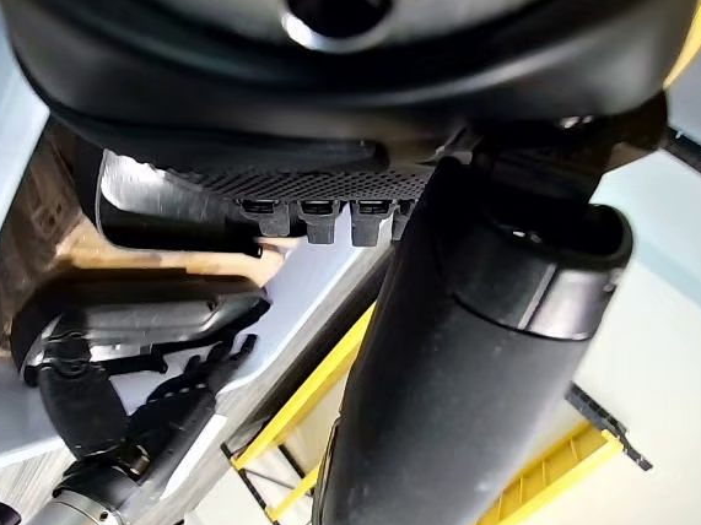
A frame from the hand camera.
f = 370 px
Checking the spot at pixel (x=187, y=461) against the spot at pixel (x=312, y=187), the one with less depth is the spot at pixel (x=312, y=187).
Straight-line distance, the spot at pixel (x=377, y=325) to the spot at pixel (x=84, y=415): 12.0 inches.
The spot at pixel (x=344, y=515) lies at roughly 3.7 inches from the camera.
